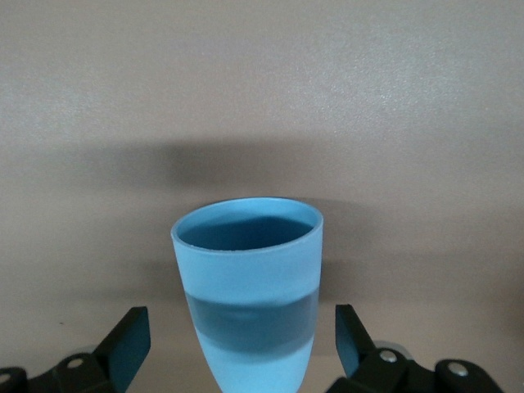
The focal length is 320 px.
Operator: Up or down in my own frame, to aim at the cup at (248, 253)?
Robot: up
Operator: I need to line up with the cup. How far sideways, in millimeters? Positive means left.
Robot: -4
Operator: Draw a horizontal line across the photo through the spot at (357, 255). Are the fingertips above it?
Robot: no
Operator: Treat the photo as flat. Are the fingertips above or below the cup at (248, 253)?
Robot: below
